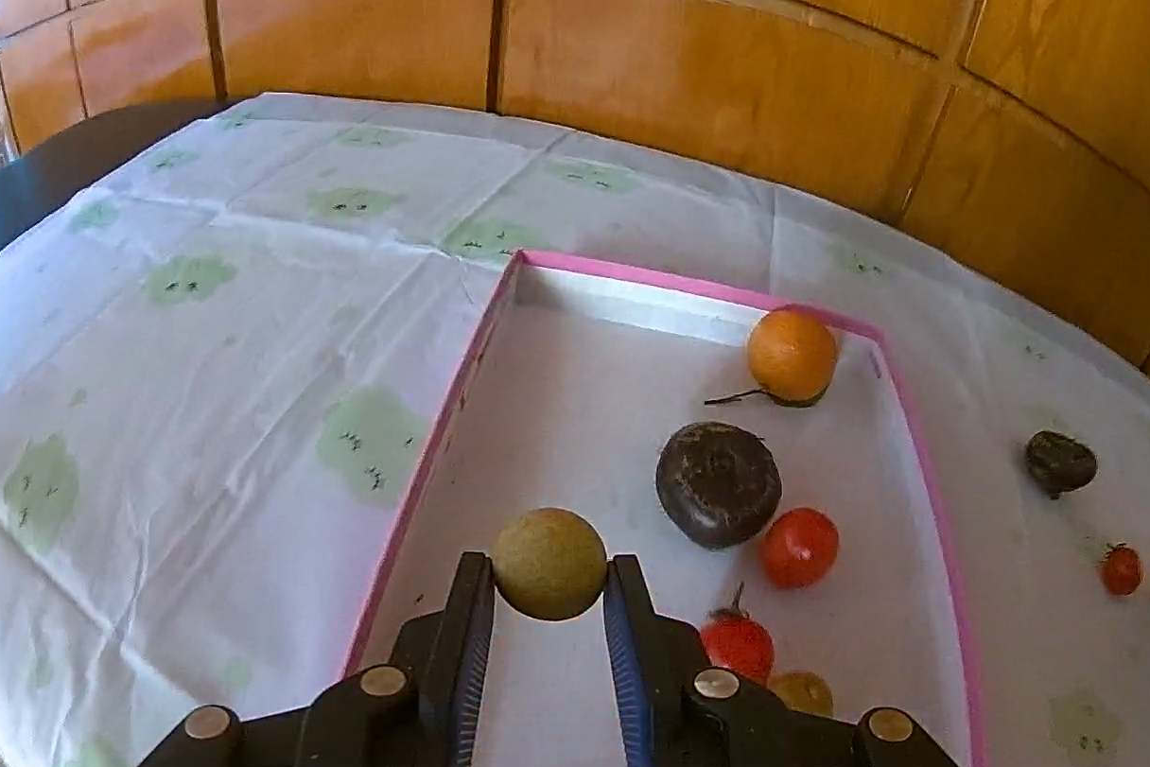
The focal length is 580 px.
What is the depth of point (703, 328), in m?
0.269
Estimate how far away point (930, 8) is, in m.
0.293
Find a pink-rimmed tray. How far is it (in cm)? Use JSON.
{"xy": [424, 478], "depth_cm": 18.0}
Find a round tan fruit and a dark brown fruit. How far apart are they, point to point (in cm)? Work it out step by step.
Round tan fruit: pixel (549, 563), depth ≈ 10.3 cm
Dark brown fruit: pixel (717, 484), depth ≈ 18.6 cm
Gap across the image ≈ 5.6 cm
Depth gap = 18.6 - 10.3 = 8.3 cm
Distance = √(gap across the image² + depth gap²) = √(5.6² + 8.3²) = 10.0 cm
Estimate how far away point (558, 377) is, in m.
0.246
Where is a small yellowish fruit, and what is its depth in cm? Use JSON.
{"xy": [802, 690], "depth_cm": 13.7}
